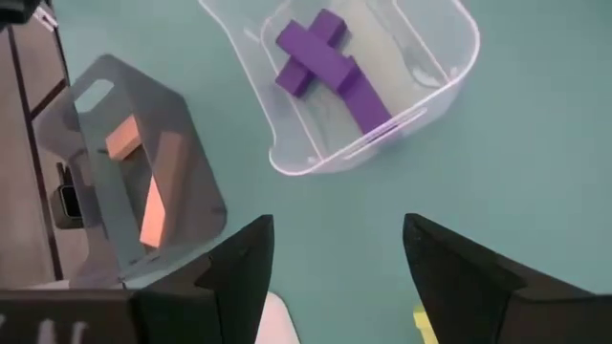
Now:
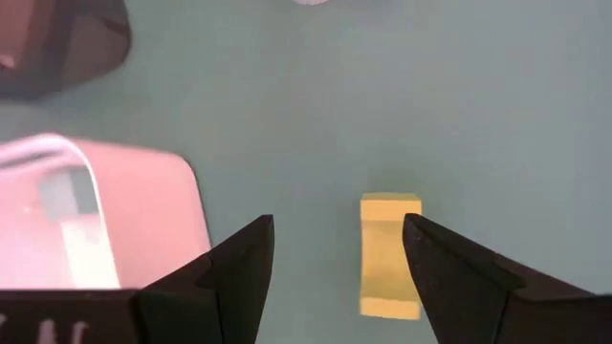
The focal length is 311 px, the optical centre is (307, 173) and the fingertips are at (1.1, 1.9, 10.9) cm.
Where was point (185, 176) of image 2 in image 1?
[278, 308]
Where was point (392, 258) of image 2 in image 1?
out of view
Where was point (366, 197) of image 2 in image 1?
[416, 311]
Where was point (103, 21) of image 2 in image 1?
[210, 208]
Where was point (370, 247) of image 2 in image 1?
out of view
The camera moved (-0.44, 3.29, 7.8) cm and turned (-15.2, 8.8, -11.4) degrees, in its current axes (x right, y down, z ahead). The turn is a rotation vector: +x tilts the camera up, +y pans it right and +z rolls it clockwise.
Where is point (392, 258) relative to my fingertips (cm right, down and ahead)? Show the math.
Match in image 1: out of view, so can't triangulate
Depth by eye ≈ 15.8 cm
Right of the camera = (x - centre x) × depth / focal length = (392 - 307) × 15.8 / 311 = 4.3 cm
Down from the camera = (y - centre y) × depth / focal length = (258 - 173) × 15.8 / 311 = 4.3 cm
From the fingertips = (right, down, depth) - fingertips = (4.3, 4.3, 15.8) - (1.1, 1.9, 10.9) = (3.2, 2.4, 4.9) cm
Between the fingers? no
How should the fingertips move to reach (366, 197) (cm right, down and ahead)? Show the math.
Match in image 1: (416, 311)
Lens distortion: small
With the camera's turn undone = (416, 311) rotated by (15.2, -8.8, 11.4) degrees = (340, 230)
Disparity in y = 230 - 197 = 33 px
Pixels from centre = 230 - 173 = 57 px
Depth = (focal length × move down - pixels from centre × move ahead) / disparity = (311 × 3.29 - 57 × 7.8) / 33 = (1023.19 - 444.6) / 33 = 578.59 / 33 = 17.5 cm
Right of the camera = (x - centre x) × depth / focal length = (366 - 307) × 17.5 / 311 = 3.3 cm
Down from the camera = (y - centre y) × depth / focal length = (197 - 173) × 17.5 / 311 = 1.4 cm
From the fingertips = (right, down, depth) - fingertips = (3.3, 1.4, 17.5) - (1.1, 1.9, 10.9) = (2.2, -0.5, 6.6) cm
Between the fingers? no
